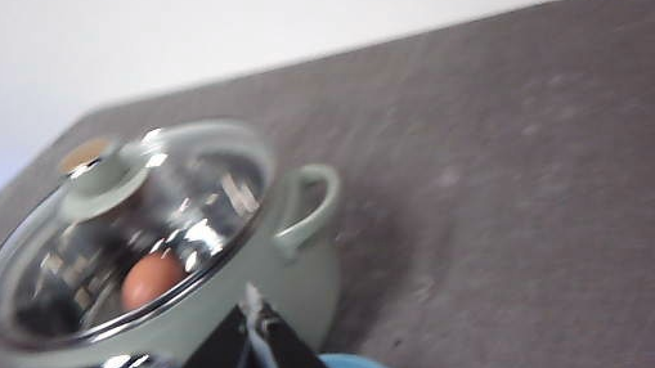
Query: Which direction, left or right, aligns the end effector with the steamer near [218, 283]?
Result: Left
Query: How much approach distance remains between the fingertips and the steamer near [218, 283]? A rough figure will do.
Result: Approximately 18 centimetres
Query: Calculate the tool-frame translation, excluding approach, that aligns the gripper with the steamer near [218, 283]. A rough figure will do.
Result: Left: 2 centimetres, down: 9 centimetres
